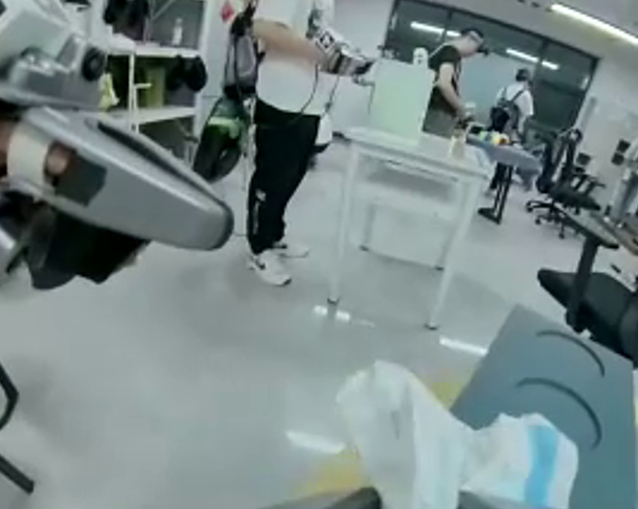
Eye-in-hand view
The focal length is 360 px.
Q: How far is the box at (569, 407) from me, looking through this camera? (in m) Return JSON.
A: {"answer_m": 0.22}
Q: Less than 3 metres from the camera: is that where pixel (297, 390) is? Return JSON.
A: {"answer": true}
Q: Pixel (225, 256) from the box at (569, 407), distance? (in m) Return JSON.
A: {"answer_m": 1.98}
Q: I'm trying to tell which is farther from the camera, pixel (178, 123) or pixel (342, 338). Return JSON.
A: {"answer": "pixel (178, 123)"}
Q: Which is the more faraway one, pixel (424, 20) or pixel (225, 256)? Return JSON.
A: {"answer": "pixel (424, 20)"}
